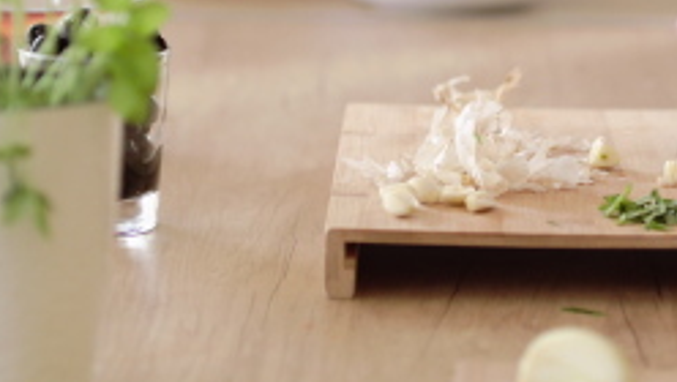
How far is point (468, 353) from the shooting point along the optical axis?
107 centimetres

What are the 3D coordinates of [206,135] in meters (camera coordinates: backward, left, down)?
(-1.63, 0.12, -0.05)

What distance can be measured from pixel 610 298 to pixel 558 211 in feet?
0.23

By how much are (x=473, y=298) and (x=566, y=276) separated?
83mm

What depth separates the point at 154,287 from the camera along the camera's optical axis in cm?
120

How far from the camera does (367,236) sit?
3.81ft

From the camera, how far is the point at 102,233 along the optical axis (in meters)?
0.95

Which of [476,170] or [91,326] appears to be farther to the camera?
[476,170]

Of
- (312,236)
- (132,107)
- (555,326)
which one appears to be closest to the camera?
(132,107)

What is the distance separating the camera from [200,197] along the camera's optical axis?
142cm

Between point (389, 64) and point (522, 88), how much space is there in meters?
0.19

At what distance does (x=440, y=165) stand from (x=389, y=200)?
0.08 m

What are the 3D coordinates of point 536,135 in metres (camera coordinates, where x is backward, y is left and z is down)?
(-1.38, -0.15, -0.04)

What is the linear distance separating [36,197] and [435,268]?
0.40m

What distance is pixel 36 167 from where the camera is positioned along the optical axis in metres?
0.90

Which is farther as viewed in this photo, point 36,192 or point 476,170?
point 476,170

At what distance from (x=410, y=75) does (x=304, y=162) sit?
38 centimetres

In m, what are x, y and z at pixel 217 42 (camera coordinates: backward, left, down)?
(-2.08, 0.14, -0.17)

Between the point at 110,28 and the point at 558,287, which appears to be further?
the point at 558,287

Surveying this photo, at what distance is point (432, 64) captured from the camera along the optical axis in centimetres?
195

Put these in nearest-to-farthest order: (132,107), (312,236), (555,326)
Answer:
(132,107) < (555,326) < (312,236)

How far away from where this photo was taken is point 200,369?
1.06m

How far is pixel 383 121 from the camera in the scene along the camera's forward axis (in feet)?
4.76
